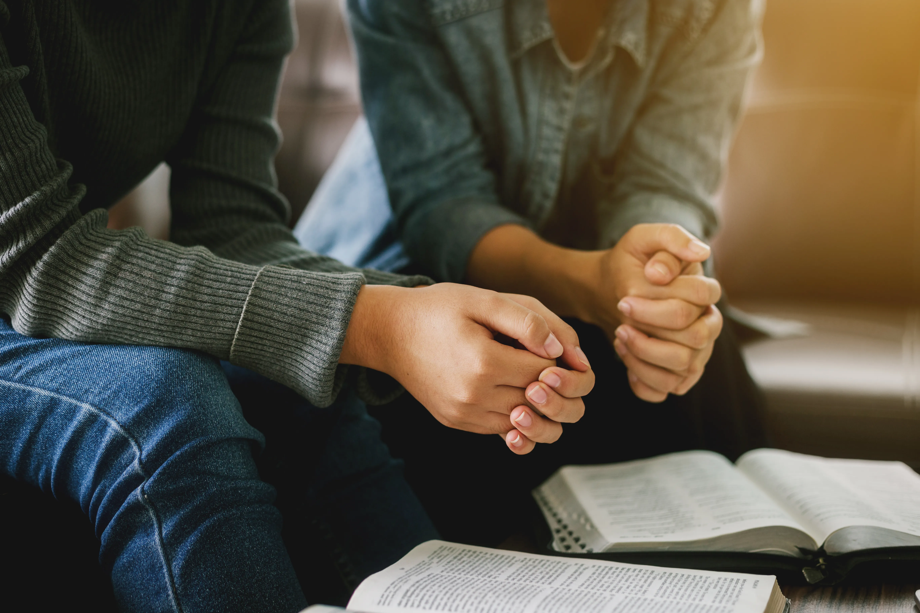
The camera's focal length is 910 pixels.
Of the ribbed sweater cuff at (298,329) and the book page at (672,499), which one is farther from the camera?
Answer: book page
Camera distance of the spot at pixel (660,4) in inches? A rough figure will do. Number only.
Answer: 34
Depth to the spot at pixel (480,386), please. (Unit: inches) A rough figure will do. Number only.
Answer: 21
Need depth of the spot at pixel (257,505) from the camera. (Unit: inches) A rough figure will do. Number only.
Answer: 21
Camera distance of the spot at pixel (666,440) in inches? A rough figure will do. Number only.
Answer: 32
